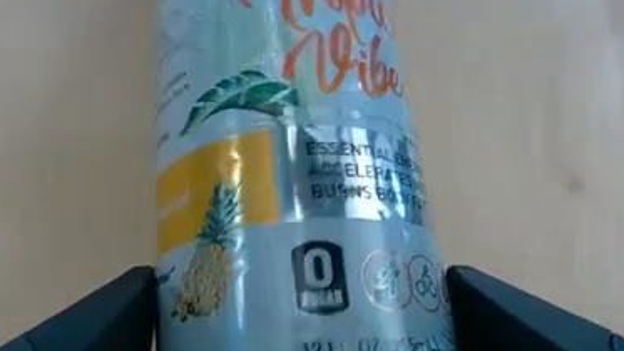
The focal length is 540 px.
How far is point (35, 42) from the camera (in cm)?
15.8
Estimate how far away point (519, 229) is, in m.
0.17
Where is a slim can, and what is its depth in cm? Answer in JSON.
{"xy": [306, 345], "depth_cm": 8.0}
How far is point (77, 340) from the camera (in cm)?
7.2
